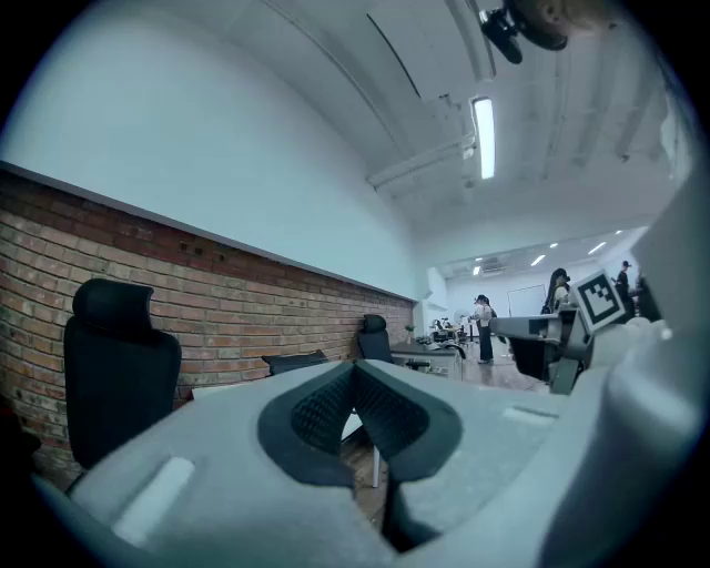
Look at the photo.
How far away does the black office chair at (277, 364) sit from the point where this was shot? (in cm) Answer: 55.1
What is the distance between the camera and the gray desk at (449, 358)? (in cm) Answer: 138.5
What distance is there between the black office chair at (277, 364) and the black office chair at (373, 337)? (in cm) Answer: 109.0
